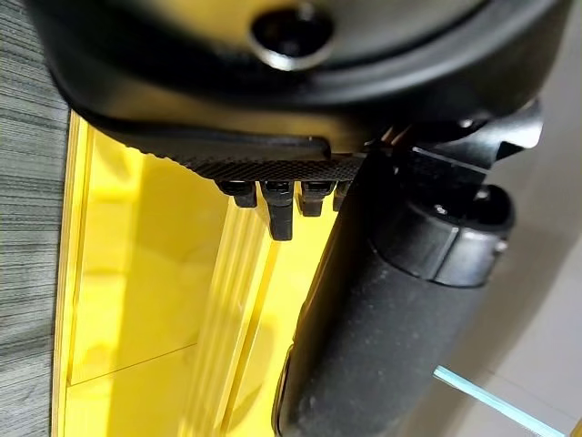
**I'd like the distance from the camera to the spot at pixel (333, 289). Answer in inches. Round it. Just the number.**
3

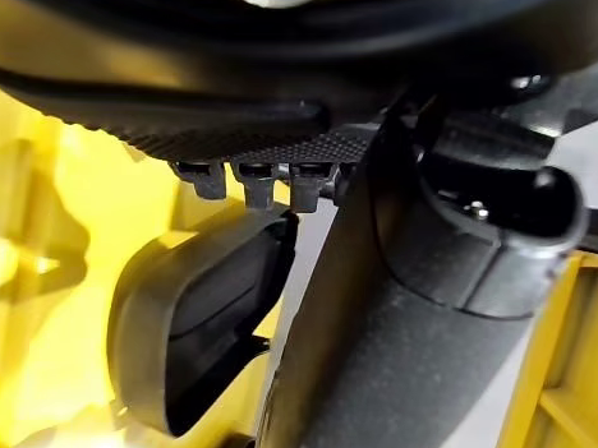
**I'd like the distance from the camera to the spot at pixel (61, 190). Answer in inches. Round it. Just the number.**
7

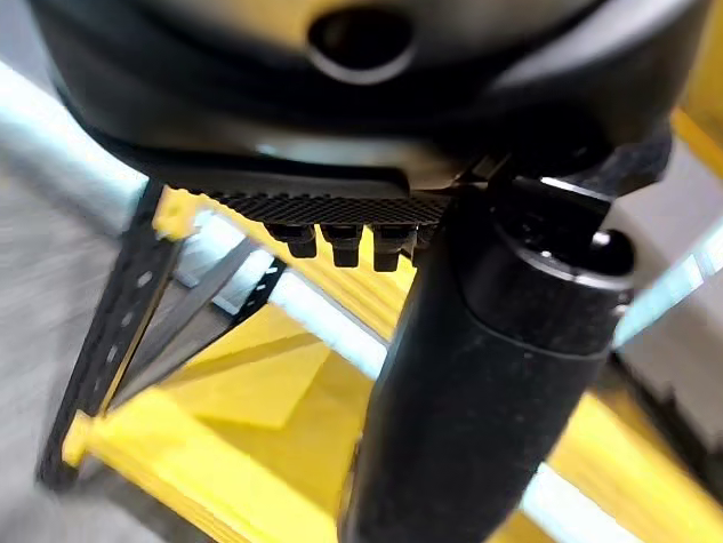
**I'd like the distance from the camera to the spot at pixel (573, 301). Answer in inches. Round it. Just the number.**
2

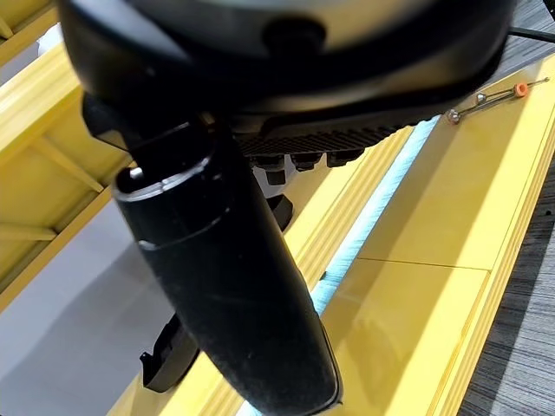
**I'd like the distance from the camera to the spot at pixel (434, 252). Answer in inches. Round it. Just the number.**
28

